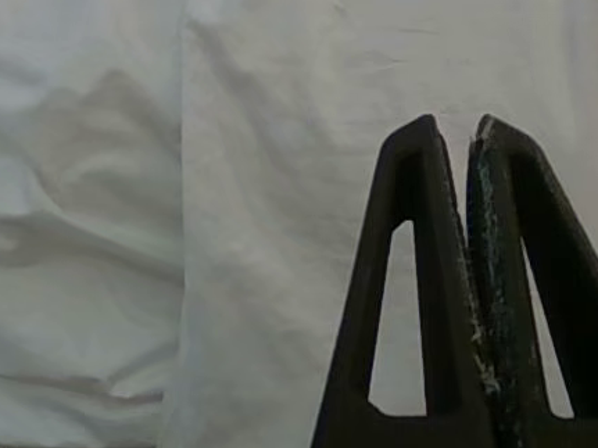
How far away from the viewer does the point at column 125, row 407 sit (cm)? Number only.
55.2
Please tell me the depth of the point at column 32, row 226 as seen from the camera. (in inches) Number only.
20.8
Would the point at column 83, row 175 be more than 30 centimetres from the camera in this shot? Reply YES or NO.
YES
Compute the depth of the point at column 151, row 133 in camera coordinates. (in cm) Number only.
51.7
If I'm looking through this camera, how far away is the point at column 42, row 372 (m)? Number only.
0.543
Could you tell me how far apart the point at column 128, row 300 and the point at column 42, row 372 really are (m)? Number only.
0.063
